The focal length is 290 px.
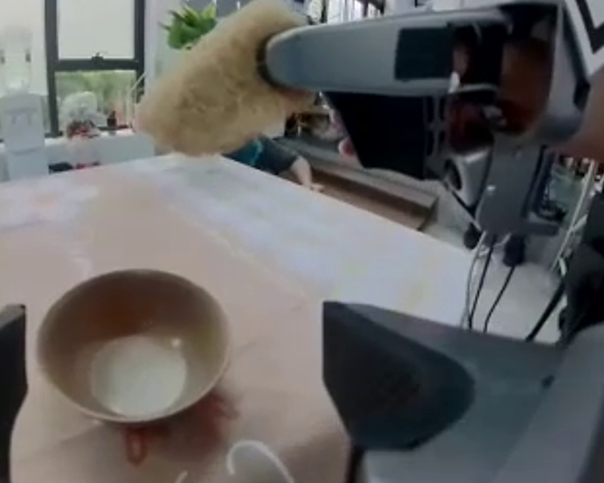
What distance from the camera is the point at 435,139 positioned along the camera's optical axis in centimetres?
16.8

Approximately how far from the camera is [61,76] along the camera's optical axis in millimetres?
1588

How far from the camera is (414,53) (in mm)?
96

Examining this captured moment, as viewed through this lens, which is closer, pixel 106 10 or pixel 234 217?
pixel 234 217

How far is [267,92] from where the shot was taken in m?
0.116

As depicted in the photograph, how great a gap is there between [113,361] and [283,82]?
202mm

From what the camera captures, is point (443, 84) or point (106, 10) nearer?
point (443, 84)

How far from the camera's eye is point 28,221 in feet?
0.853

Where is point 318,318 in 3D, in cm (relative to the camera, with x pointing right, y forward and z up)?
(1.5, 27.0, -6.6)

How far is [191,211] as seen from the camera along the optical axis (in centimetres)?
38.2

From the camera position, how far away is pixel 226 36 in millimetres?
99

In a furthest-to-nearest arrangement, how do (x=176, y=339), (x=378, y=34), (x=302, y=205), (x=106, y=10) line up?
1. (x=106, y=10)
2. (x=302, y=205)
3. (x=176, y=339)
4. (x=378, y=34)

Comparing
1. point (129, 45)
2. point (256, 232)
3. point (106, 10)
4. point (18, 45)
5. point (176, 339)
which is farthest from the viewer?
point (129, 45)

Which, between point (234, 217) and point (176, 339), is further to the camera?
point (234, 217)

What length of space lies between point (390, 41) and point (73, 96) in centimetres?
273.2

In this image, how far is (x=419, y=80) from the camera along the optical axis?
10.2 cm

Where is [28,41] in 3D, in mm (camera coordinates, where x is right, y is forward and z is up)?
(-1643, 997, 1230)

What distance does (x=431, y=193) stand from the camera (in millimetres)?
2507

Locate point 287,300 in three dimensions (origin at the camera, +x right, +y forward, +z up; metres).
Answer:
(-0.012, 0.280, -0.054)

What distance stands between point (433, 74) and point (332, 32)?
4.0cm

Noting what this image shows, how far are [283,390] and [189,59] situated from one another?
8.25 inches

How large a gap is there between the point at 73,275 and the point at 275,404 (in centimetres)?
20.7

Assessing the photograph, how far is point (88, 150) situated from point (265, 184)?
81.30 inches
